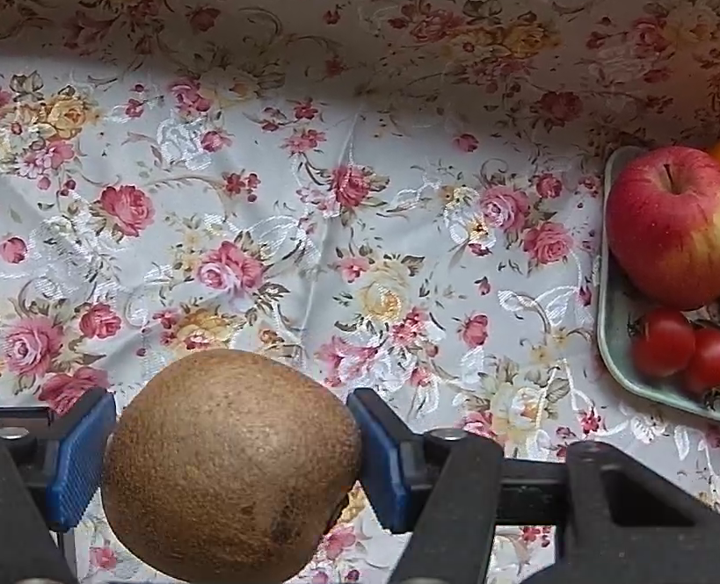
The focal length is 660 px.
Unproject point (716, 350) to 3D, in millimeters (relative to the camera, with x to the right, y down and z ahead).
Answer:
(180, 31, 293)

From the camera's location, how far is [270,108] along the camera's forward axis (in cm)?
30.9

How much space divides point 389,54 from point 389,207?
0.079 metres

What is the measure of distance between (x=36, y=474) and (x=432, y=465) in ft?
0.209

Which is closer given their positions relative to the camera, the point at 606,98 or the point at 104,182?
the point at 104,182

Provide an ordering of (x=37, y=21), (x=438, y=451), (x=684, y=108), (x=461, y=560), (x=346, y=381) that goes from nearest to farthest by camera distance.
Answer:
1. (x=461, y=560)
2. (x=438, y=451)
3. (x=346, y=381)
4. (x=37, y=21)
5. (x=684, y=108)

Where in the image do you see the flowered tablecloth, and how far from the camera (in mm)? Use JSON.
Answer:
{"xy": [141, 170], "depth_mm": 280}

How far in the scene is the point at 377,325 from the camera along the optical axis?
283 millimetres

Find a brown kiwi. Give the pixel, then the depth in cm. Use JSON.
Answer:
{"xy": [231, 466], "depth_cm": 11.1}

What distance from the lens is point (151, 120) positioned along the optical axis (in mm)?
290

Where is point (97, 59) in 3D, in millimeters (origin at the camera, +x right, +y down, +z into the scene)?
(-130, -118, 297)

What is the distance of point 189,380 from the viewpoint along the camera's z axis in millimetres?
122

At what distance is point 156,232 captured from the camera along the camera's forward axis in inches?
10.70

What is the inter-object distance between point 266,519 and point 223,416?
20 millimetres

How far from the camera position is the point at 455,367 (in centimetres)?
28.5

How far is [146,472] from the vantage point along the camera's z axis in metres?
0.113

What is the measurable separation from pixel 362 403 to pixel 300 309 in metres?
0.141

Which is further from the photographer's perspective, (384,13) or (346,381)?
(384,13)

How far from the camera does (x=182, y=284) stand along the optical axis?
10.47 inches
